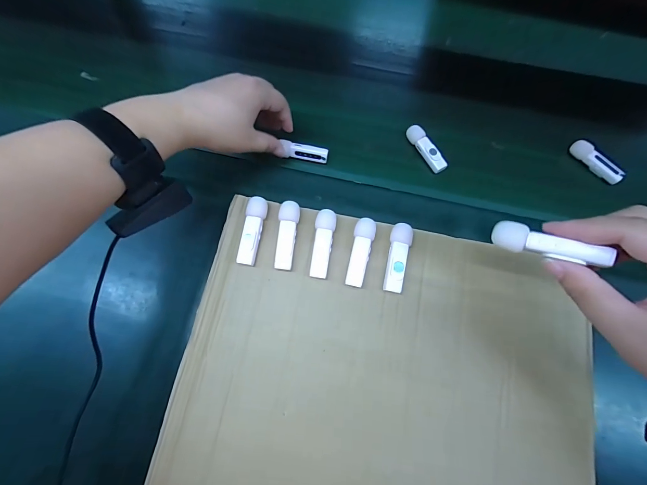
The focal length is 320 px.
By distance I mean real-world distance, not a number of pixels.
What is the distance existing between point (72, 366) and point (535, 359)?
17.79 inches

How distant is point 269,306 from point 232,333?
4.0 cm

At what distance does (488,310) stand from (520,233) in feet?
0.347

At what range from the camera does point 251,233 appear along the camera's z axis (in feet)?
0.962

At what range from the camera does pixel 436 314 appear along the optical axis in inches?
11.33

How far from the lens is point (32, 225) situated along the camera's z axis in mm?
188

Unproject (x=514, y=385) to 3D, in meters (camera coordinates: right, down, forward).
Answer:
(0.162, 0.122, 0.271)

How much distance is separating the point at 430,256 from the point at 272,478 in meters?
0.231

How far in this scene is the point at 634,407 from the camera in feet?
0.977

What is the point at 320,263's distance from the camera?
0.957 feet

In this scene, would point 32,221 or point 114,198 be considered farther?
point 114,198

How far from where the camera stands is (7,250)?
181 mm

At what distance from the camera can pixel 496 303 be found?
0.960 ft

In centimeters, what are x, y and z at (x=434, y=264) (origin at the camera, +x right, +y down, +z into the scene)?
(10.5, 2.0, 30.1)

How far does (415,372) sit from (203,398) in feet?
0.599

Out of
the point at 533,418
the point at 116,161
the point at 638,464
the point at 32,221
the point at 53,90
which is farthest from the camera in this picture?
the point at 53,90

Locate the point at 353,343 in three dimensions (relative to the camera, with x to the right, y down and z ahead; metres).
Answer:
(0.027, 0.089, 0.282)

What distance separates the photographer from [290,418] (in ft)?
0.873

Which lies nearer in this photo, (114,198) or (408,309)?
(114,198)

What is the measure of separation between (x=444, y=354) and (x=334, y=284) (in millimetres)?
113

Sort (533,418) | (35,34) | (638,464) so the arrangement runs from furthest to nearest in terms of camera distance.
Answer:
(35,34), (638,464), (533,418)

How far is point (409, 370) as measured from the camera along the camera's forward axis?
0.275 m

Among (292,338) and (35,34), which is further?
(35,34)
